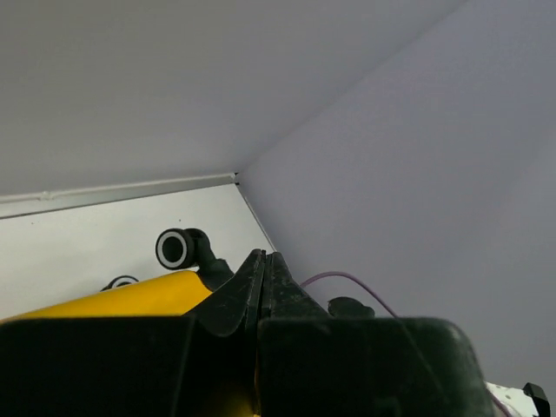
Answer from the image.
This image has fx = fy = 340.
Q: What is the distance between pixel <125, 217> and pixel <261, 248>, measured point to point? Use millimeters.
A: ~385 mm
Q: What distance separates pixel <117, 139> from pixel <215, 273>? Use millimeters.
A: ~264 mm
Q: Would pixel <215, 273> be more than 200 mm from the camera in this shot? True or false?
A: true
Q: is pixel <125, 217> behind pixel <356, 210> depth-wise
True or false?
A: false
